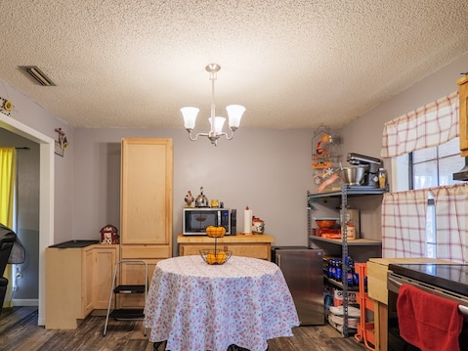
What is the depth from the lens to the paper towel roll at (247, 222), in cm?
368.2
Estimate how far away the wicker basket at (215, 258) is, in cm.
222.1
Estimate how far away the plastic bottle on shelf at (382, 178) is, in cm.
287.5
